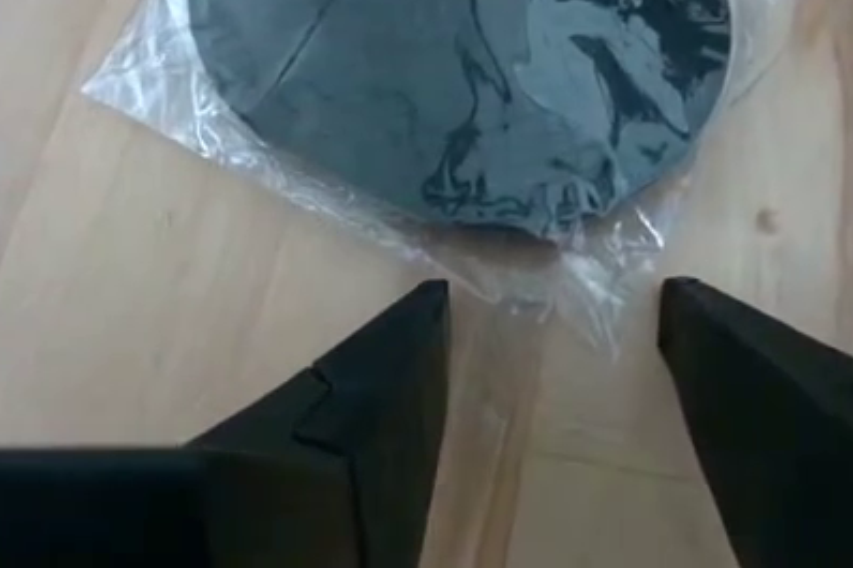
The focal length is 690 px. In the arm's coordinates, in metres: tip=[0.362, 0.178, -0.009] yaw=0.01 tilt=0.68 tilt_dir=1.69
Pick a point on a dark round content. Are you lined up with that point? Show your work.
Dark round content: at (459, 3)
Where the gripper would land, going straight down: (557, 306)
Offset right in the image ~ -0.015 m
Offset up in the image ~ 0.045 m
Image right, in the arm's axes = (cos(yaw), sin(yaw)) = (cos(0.01), sin(0.01)) = (1.000, 0.010)
Image up, in the arm's axes = (-sin(yaw), cos(yaw)) = (-0.010, 1.000)
Move = offset right * image right + offset up * image up = -0.015 * (1.000, 0.010) + 0.045 * (-0.010, 1.000) = (-0.015, 0.045) m
New position = tip + move = (0.362, 0.178) + (-0.015, 0.045) = (0.347, 0.223) m
Distance to move = sqrt((-0.015)**2 + 0.045**2) = 0.047 m
Lined up (within 0.02 m)? 0.047 >= 0.02, so no
